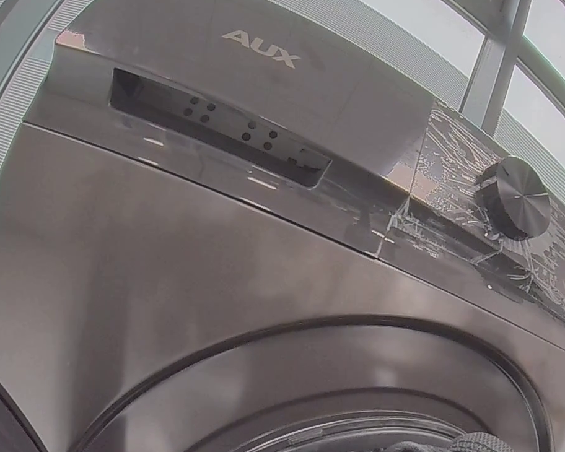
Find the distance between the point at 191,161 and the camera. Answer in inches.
~6.6 inches.
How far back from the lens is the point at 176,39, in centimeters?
~16.8 centimeters.
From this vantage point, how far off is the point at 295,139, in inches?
~6.7 inches.
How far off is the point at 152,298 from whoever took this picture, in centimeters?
~16.2 centimeters.
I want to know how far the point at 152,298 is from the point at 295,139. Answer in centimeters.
~10.8 centimeters.
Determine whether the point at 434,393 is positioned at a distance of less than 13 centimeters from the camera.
No.
